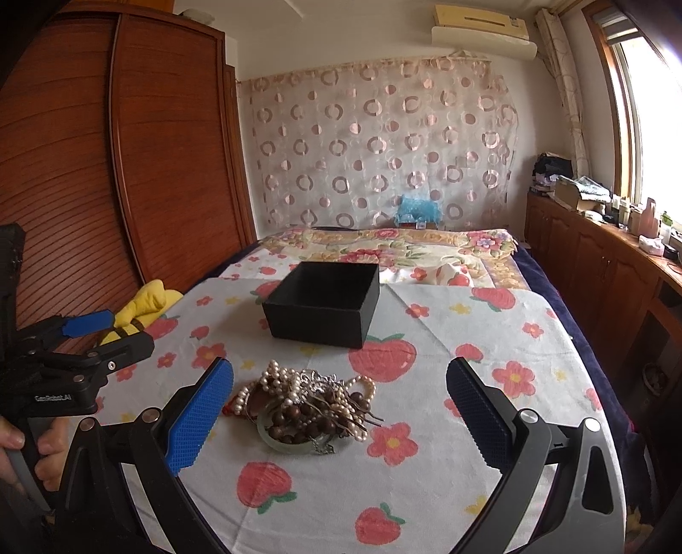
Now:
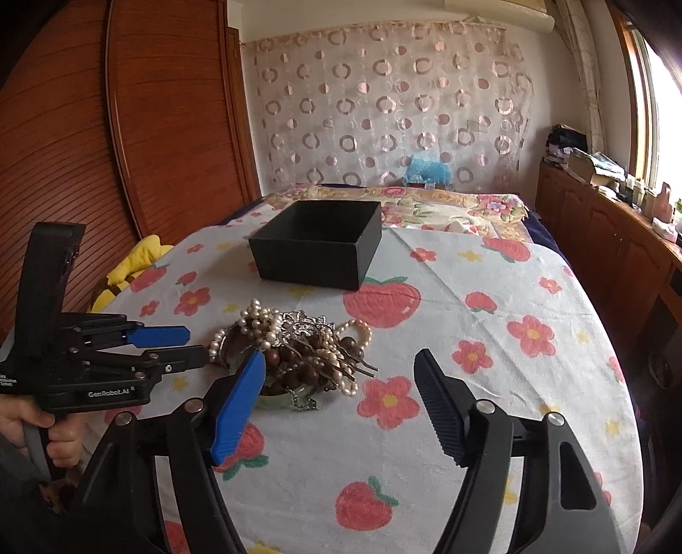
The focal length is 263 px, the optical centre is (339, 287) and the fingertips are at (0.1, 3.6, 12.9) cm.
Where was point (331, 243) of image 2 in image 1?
[338, 310]
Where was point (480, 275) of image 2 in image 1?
[468, 327]
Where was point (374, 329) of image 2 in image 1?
[378, 384]
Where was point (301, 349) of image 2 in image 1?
[318, 405]
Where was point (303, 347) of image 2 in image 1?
[319, 402]
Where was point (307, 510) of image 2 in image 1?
[333, 532]
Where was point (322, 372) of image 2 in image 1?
[338, 423]
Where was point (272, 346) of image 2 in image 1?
[294, 403]
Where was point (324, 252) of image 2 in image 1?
[332, 318]
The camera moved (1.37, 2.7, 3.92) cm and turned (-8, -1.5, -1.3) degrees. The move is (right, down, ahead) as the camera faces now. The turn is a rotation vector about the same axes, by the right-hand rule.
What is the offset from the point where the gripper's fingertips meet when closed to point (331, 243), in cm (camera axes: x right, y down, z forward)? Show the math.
In image 1: (338, 310)
Lens distortion: small
Without the rotation = (338, 310) rotated by (8, 1.5, 1.3) degrees = (345, 273)
Disparity in y = 273 - 243 = 30 px
Pixels from centre = 273 - 287 = -14 px
Depth = (focal length × move down - pixels from centre × move ahead) / disparity = (263 × 2.7 - (-14) × 3.92) / 30 = (710.1 - (-54.88)) / 30 = 764.98 / 30 = 25.5 cm
Right of the camera = (x - centre x) × depth / focal length = (331 - 339) × 25.5 / 263 = -0.8 cm
Down from the camera = (y - centre y) × depth / focal length = (243 - 287) × 25.5 / 263 = -4.3 cm
Offset = (right, down, depth) - fingertips = (-0.8, -4.3, 25.5) - (0.1, 3.6, 12.9) = (-0.9, -7.9, 12.6) cm
If I closed now, would that point be between the fingertips? no
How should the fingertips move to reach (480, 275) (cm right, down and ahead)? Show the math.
In image 1: (468, 327)
Lens distortion: too large to triangulate
Depth by eye ≈ 27.8 cm
Right of the camera ≈ 16.5 cm
Down from the camera ≈ -1.4 cm
Offset = (right, down, depth) - fingertips = (16.5, -1.4, 27.8) - (0.1, 3.6, 12.9) = (16.4, -5.0, 14.9) cm
If I closed now, would that point be between the fingertips? no
